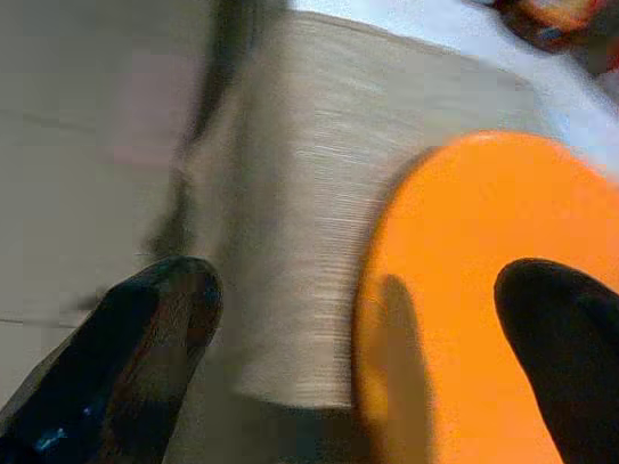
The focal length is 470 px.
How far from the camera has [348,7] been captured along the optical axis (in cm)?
31.1

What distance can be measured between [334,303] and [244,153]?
0.12 m

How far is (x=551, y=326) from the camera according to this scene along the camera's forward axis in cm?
8.3

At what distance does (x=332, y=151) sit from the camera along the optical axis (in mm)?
204

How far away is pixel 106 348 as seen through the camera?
65mm

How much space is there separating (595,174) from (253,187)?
0.17 m

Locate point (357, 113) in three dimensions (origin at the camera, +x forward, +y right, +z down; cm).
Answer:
(22.7, 2.3, -5.8)

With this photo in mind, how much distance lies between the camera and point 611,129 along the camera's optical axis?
335 mm

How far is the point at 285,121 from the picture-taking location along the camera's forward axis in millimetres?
230

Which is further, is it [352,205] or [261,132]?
[261,132]

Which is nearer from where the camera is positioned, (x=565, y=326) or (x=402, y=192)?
(x=565, y=326)

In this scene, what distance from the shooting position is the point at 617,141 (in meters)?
0.32

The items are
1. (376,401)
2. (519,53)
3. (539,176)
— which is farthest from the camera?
(519,53)

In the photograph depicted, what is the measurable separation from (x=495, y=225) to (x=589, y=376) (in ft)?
0.40

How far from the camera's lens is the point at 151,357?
70mm

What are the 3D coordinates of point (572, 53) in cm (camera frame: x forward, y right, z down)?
(39.9, 23.0, -15.6)

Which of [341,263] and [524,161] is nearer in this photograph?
[341,263]

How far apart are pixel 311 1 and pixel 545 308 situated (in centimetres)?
27.6

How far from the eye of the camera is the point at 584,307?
0.08m

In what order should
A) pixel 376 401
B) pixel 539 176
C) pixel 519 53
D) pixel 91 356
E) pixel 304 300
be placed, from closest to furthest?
1. pixel 91 356
2. pixel 376 401
3. pixel 304 300
4. pixel 539 176
5. pixel 519 53

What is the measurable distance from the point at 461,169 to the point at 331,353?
107 millimetres

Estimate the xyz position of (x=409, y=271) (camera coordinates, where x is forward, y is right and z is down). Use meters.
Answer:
(0.161, 0.035, 0.014)

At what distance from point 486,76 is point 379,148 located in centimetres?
14.3
